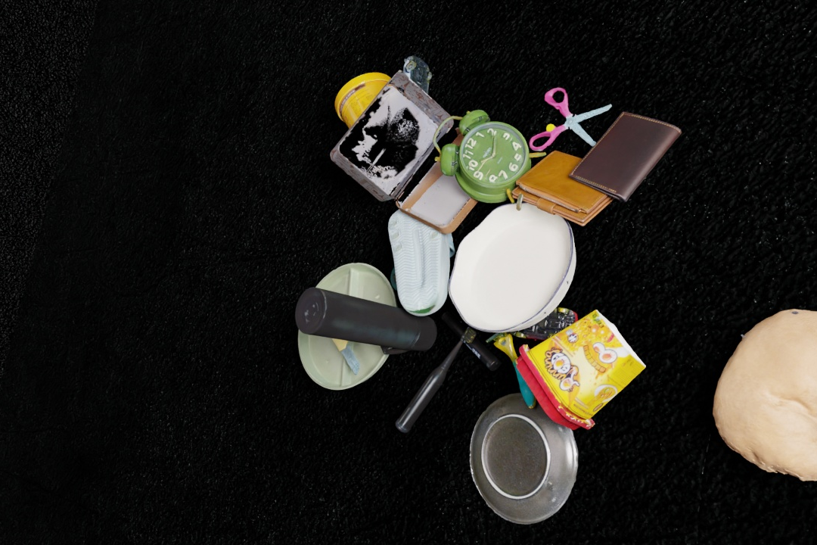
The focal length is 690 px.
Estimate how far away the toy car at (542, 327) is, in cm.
97.4
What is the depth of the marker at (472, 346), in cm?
106.5
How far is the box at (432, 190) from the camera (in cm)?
113.2
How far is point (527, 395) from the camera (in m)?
0.977
